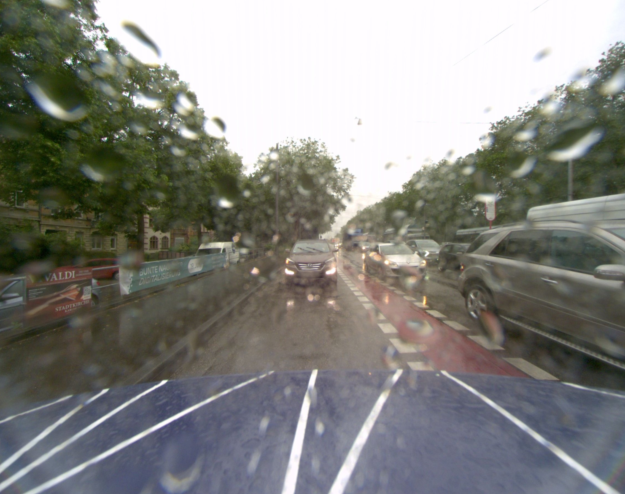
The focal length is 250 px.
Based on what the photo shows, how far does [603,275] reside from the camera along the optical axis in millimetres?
2649

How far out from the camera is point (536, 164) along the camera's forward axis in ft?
119

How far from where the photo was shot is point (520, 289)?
343cm

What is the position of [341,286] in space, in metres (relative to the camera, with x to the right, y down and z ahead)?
(1.06, 1.45, 9.18)

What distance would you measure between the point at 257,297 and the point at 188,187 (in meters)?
16.8

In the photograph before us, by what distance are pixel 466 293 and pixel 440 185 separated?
175 feet

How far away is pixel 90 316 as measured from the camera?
512 cm

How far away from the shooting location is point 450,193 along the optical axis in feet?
152

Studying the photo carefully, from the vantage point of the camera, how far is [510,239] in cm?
401

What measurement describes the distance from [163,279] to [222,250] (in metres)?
11.3

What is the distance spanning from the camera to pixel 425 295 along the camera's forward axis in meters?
7.54

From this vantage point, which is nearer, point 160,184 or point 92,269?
point 160,184

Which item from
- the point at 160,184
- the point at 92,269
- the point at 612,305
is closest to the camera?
the point at 612,305

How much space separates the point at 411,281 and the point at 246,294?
5.86 metres

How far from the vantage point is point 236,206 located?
32018 mm

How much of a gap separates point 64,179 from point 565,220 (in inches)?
560

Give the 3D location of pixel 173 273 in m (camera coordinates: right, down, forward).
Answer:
(-4.57, 0.86, 8.30)

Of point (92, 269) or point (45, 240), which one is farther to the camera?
point (45, 240)

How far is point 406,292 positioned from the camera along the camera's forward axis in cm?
905

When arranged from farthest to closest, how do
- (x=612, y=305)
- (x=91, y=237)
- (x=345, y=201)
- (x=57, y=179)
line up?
1. (x=345, y=201)
2. (x=91, y=237)
3. (x=57, y=179)
4. (x=612, y=305)

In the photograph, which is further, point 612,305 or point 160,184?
point 160,184

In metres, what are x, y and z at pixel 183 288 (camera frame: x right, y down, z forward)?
(-4.35, 1.41, 8.58)

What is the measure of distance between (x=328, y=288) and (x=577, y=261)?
637 centimetres
